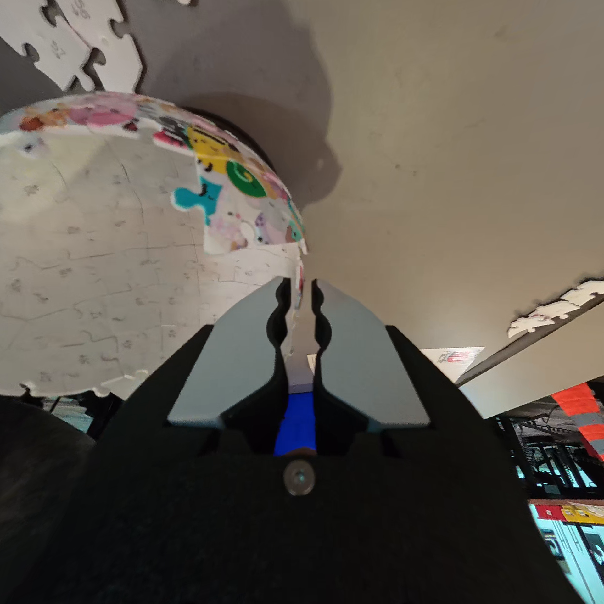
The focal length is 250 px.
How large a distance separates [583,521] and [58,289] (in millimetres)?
3396

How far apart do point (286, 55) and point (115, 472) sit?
0.501 ft

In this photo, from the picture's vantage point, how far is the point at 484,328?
266 mm

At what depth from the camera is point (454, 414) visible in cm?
6.5

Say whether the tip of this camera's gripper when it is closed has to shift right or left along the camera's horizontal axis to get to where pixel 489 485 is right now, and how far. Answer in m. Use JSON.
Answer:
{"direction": "right", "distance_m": 0.039}

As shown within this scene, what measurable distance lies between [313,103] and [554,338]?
33.9 centimetres

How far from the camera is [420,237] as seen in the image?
17.8 centimetres

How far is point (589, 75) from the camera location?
0.355 ft

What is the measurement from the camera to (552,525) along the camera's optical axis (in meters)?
4.23

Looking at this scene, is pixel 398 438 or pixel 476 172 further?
pixel 476 172

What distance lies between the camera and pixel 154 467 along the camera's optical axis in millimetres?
54

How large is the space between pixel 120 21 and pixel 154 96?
2.4cm

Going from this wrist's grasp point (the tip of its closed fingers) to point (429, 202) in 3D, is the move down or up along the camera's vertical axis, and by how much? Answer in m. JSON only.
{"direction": "up", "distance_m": 0.052}

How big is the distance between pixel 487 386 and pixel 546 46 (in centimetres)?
42.2

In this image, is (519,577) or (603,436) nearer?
(519,577)

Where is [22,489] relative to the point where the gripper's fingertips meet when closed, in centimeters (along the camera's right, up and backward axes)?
(-17.7, -12.9, -1.8)

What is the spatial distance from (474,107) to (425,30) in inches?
1.58

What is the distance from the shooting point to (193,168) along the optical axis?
74mm

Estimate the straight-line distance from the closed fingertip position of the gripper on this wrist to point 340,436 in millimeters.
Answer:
85

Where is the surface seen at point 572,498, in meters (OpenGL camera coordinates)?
(1.969, -1.431, -1.843)

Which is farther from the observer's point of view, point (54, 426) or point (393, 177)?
point (54, 426)

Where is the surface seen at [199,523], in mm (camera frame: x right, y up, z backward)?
(-17, -38, -43)

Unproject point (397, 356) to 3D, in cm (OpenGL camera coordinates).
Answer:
(3.1, -1.8, -8.2)

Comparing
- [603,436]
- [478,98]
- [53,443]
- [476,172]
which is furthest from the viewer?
[603,436]

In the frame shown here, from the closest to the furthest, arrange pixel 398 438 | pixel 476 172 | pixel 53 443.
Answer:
pixel 398 438
pixel 476 172
pixel 53 443

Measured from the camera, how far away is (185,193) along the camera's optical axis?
0.06 meters

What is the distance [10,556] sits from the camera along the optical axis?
5.16 inches
